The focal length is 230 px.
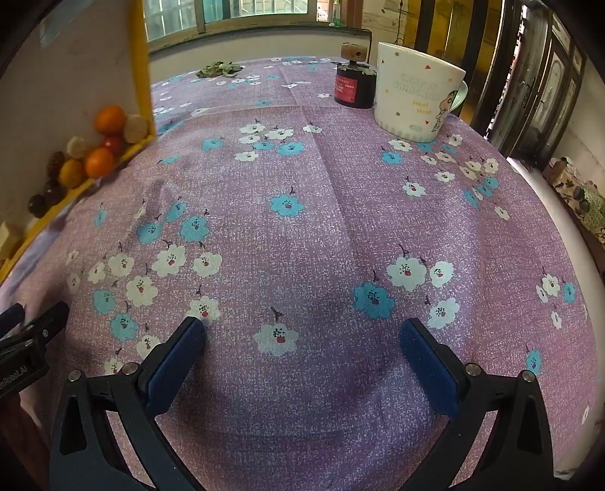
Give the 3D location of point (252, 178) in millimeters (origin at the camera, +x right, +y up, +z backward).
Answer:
(-37, 57, -172)

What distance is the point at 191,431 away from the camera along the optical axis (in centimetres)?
7.7

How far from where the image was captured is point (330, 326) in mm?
111

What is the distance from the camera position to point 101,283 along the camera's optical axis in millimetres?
116

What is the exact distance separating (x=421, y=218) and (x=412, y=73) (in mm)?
144

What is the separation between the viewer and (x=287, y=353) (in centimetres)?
10.3

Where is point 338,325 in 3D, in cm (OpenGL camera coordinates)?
(1.9, -3.7, -11.1)

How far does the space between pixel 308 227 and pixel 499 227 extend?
17.2 centimetres

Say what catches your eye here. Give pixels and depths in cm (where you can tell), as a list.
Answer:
- tray (146, 76)
- red label (354, 87): 23.7 cm
- white cartoon mug (414, 89): 16.3 cm

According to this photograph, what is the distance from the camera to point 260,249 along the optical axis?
137 mm

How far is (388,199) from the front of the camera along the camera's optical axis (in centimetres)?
16.1

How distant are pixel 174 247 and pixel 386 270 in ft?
0.44

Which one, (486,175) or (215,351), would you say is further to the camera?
(486,175)

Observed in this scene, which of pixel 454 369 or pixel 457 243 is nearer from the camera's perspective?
pixel 454 369

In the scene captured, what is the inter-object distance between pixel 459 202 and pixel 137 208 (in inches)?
10.63

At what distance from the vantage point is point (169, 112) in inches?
10.83

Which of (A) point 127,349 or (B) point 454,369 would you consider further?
(A) point 127,349

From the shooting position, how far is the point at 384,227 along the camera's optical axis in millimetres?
146
